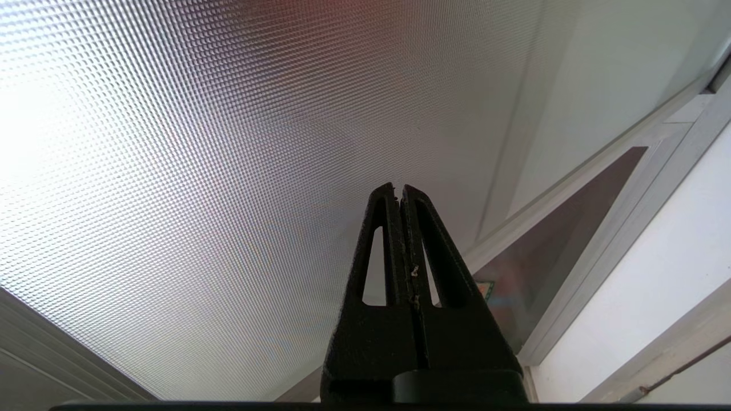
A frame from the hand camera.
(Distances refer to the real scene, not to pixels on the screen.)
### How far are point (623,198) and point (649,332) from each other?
23.1 cm

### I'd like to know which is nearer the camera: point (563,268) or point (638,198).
Point (638,198)

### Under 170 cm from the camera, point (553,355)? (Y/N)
Y

